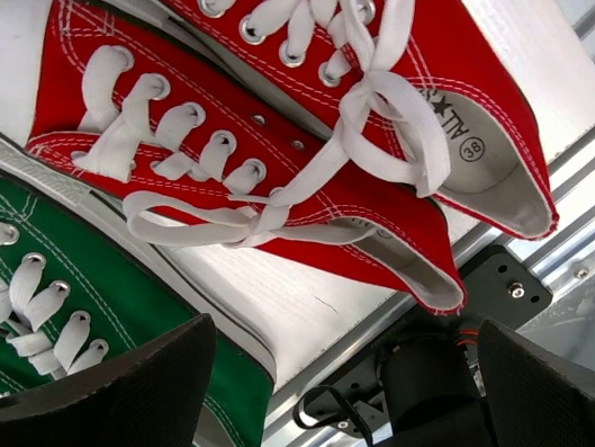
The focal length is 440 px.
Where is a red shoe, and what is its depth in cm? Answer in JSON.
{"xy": [137, 117], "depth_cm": 16.9}
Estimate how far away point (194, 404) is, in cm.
12.6
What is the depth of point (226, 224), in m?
0.180
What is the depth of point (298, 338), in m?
0.318
